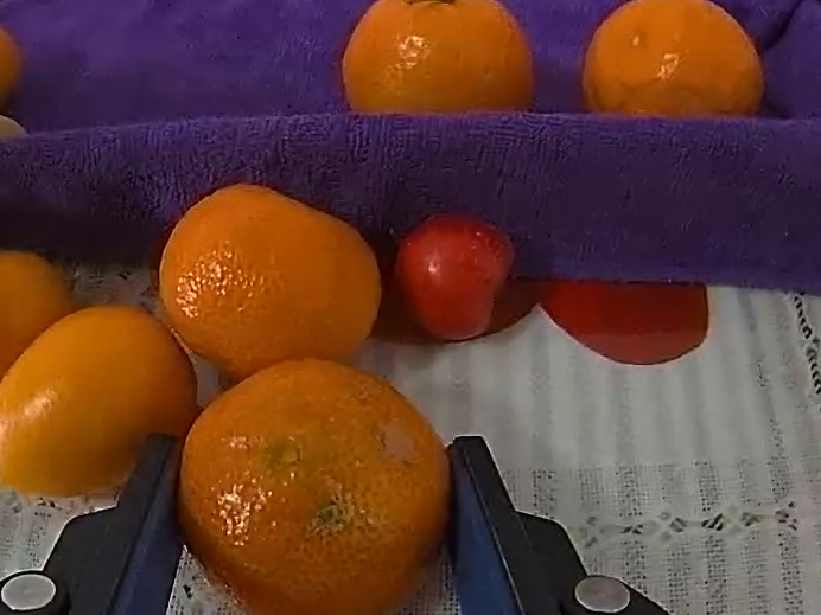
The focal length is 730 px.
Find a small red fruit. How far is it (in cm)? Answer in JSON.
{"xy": [456, 262], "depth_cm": 13.3}
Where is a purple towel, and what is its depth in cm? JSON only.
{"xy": [179, 0], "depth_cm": 24.5}
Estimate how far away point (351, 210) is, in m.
0.142
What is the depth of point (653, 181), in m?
0.128
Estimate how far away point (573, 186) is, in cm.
13.2
